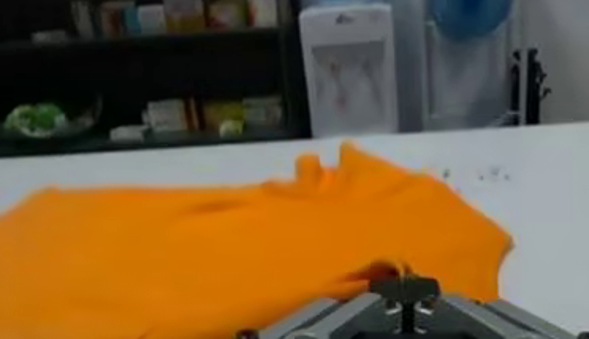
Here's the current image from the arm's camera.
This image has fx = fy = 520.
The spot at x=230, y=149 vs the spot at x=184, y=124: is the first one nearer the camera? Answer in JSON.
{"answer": true}

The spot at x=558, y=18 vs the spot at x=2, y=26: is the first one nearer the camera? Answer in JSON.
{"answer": true}

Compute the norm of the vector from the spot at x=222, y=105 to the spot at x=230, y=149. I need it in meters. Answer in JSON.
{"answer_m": 1.34}

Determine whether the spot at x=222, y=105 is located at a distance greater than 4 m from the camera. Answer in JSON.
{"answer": false}

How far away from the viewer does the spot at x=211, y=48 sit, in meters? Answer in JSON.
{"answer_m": 2.08}

